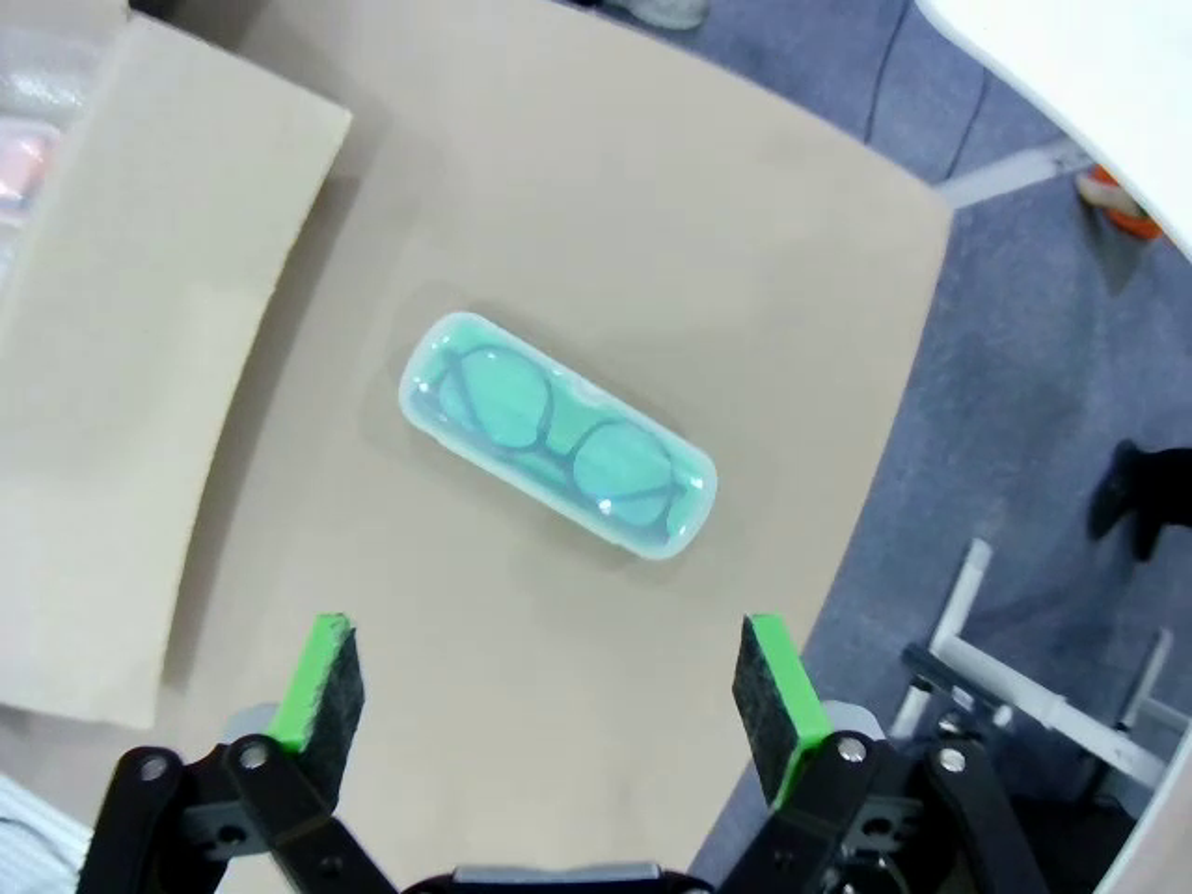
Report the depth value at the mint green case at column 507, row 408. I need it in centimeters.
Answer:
31.2 cm
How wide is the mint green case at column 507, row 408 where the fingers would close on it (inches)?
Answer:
2.3 in
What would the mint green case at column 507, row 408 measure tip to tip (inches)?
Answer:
6.3 in
